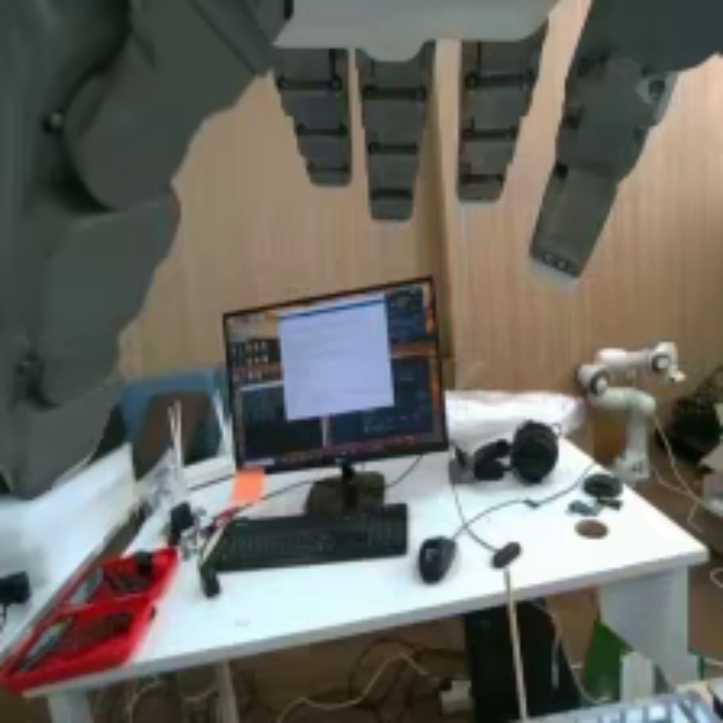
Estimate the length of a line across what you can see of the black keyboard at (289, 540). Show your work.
True size ~ 39.7 cm
Opposite edges: (212, 548), (405, 529)
Apparent size = sqrt((405 - 212)**2 + (548 - 529)**2) = 194 px
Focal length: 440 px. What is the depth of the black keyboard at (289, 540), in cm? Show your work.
Depth = focal length * true size / apparent size = 440 * 39.7 / 194 = 90.0 cm
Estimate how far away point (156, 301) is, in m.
2.534
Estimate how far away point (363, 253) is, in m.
2.607
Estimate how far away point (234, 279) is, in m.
2.563
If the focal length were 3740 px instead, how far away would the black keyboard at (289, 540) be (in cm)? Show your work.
Depth = focal length * true size / apparent size = 3740 * 39.7 / 194 = 765.4 cm
